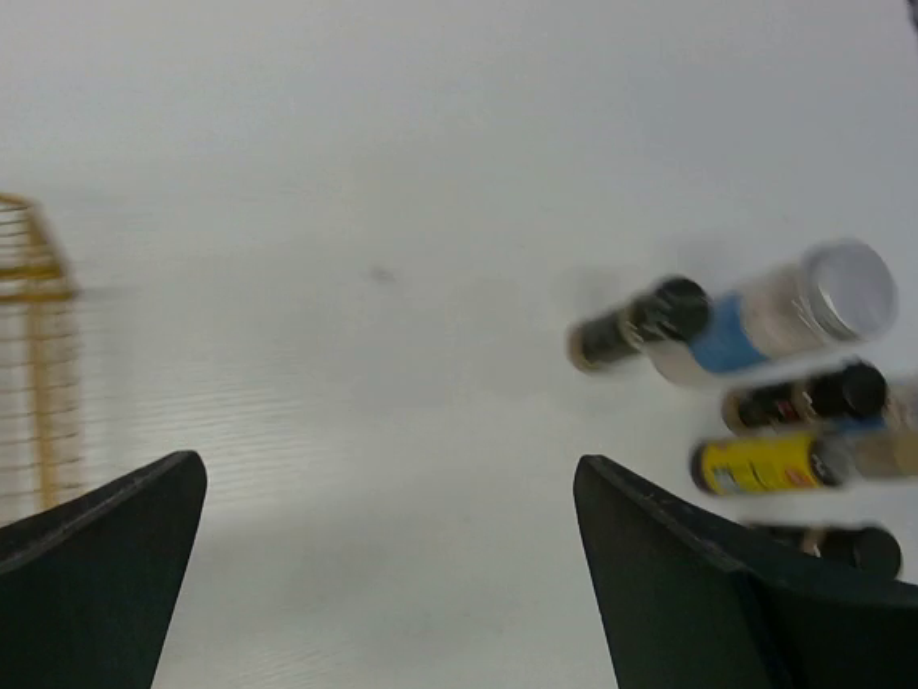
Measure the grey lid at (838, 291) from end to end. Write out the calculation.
True size ≈ 4.9 cm
Endpoints: (807, 295), (895, 284)
Apparent size = √((895 − 807)² + (295 − 284)²) = 89 px
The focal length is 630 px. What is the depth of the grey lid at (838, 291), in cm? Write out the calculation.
Distance from the camera = focal length × true size ÷ apparent size = 630 × 4.9 ÷ 89 = 34.7 cm
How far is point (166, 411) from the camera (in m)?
0.371
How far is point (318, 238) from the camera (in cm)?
41.6
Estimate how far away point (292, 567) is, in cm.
37.8
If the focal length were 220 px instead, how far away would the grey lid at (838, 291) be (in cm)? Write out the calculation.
Distance from the camera = focal length × true size ÷ apparent size = 220 × 4.9 ÷ 89 = 12.1 cm
